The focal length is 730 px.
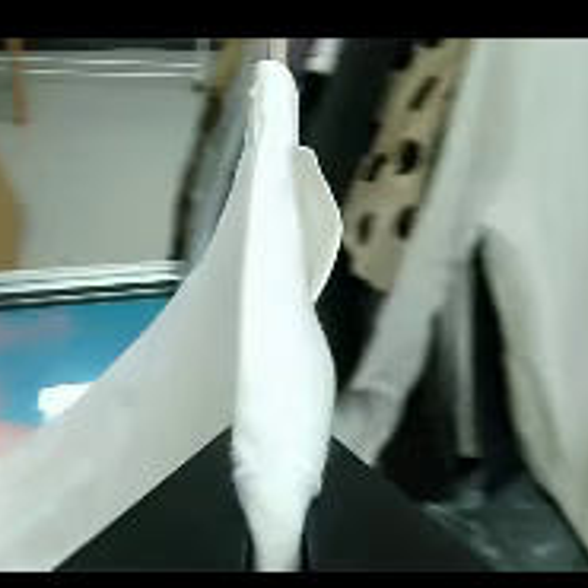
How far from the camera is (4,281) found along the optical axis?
41.88 inches

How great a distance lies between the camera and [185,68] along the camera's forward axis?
3.79 m

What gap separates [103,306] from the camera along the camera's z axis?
1069mm

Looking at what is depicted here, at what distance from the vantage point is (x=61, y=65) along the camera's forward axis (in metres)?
3.64

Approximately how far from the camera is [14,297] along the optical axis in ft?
3.42

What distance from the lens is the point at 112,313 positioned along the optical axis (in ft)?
3.46

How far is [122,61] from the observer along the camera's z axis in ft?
12.13

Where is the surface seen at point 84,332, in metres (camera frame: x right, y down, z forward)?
(-0.293, 0.053, 1.009)

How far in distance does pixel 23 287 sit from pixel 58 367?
0.18 m

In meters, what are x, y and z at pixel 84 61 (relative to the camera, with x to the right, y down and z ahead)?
(-1.035, -1.142, 3.657)

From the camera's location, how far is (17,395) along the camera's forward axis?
881 millimetres

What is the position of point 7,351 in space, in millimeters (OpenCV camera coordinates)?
(-380, 76, 956)

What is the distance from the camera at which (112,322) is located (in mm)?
1037
